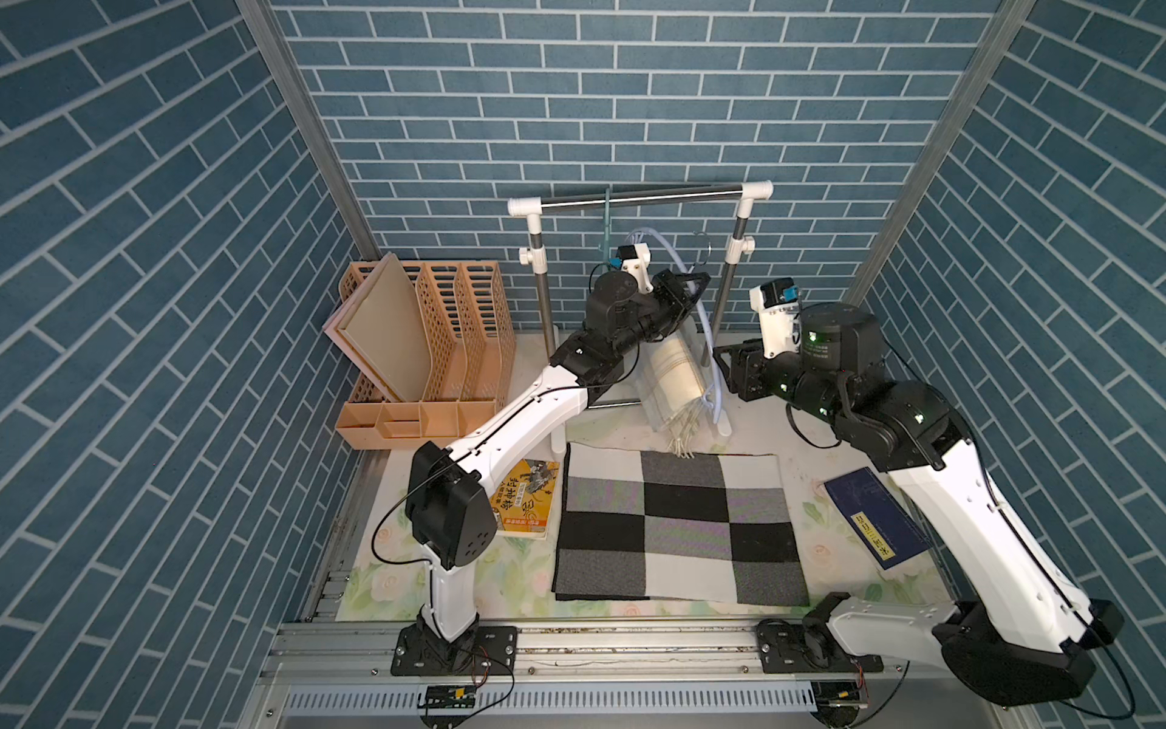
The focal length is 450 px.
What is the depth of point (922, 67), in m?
0.785
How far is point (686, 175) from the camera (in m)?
0.929
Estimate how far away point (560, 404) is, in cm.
54.9
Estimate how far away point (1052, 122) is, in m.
0.665
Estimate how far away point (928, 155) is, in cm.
88.1
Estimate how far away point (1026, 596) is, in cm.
37.7
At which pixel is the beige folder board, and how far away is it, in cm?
(382, 321), 94.9 cm
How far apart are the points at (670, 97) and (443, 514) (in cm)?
79.0
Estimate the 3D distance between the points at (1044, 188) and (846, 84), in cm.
35.6
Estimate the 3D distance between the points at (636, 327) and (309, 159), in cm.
74.3
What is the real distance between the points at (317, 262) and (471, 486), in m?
0.684
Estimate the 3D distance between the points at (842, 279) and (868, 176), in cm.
27.4
